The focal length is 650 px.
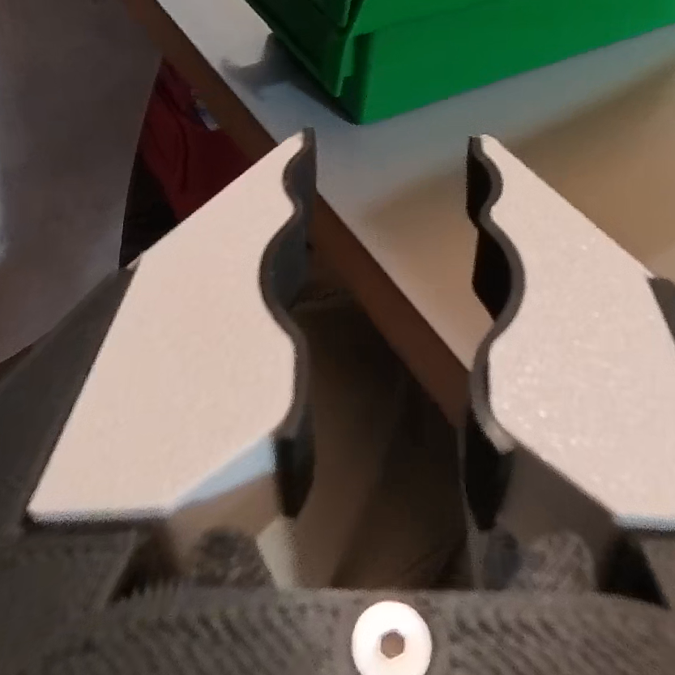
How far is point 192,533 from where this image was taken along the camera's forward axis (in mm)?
71

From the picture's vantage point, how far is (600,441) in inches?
2.82

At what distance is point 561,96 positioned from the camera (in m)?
0.282

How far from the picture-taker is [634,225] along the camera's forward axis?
241mm

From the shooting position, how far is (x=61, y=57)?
0.620 meters
